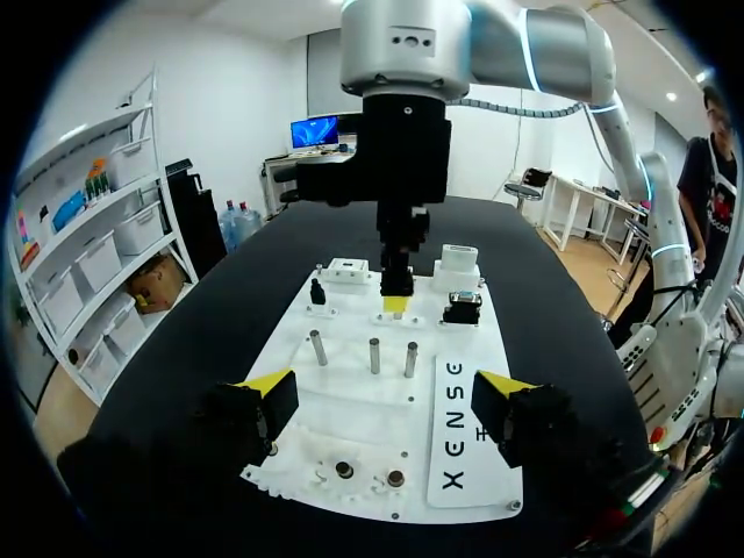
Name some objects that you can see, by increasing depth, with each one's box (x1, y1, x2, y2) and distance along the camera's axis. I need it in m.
white assembly board: [243, 269, 522, 524]; 0.169 m
metal peg: [405, 342, 417, 378]; 0.185 m
metal peg: [309, 330, 328, 366]; 0.194 m
black connector: [310, 279, 327, 306]; 0.267 m
white plastic block: [442, 244, 478, 273]; 0.293 m
white plastic block: [432, 260, 480, 293]; 0.308 m
white plastic block: [322, 258, 369, 284]; 0.325 m
computer monitor: [291, 116, 338, 150]; 2.473 m

